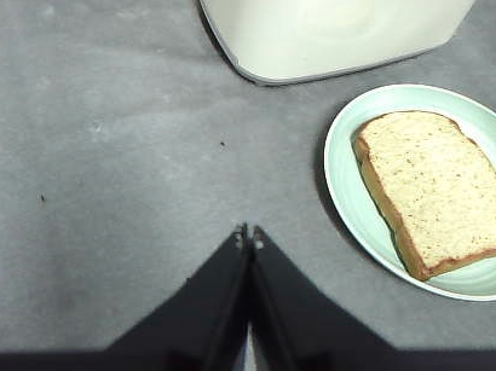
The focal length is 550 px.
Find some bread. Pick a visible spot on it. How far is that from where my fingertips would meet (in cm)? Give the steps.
Where the fingertips would meet: at (248, 244), depth ≈ 13.3 cm
Bread: at (434, 184), depth ≈ 44.0 cm
Forward = object depth - fingertip depth = 44.0 - 13.3 = 30.7 cm
Right of the fingertips ≈ 14.9 cm
Down from the fingertips ≈ 1.4 cm
Total distance = √(forward² + right² + down²) = √(30.7² + 14.9² + 1.4²) = 34.2 cm
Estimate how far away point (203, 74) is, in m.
0.51
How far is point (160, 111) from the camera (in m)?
0.47
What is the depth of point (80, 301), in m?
0.37
